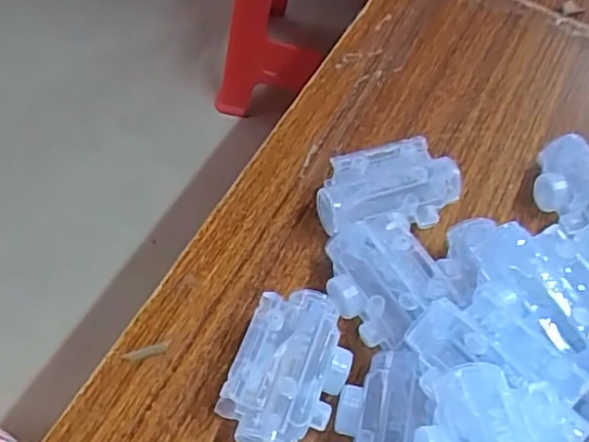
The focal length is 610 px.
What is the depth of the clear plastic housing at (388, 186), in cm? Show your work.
Opposite edges: (316, 194), (461, 182)
Real size ≈ 7.3 cm
Size in pixels = √((461 − 316)² + (194 − 182)²) = 145 px
Depth = focal length × real size / size in pixels = 610 × 7.3 / 145 = 30.7 cm
